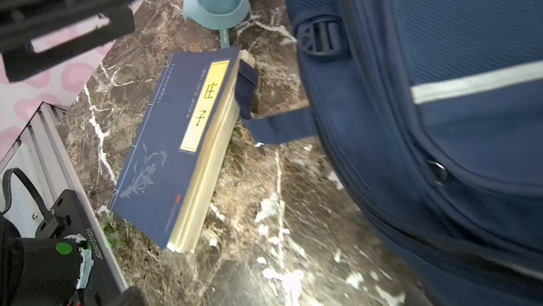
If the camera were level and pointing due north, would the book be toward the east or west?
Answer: west
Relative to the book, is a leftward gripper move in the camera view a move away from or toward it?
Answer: toward
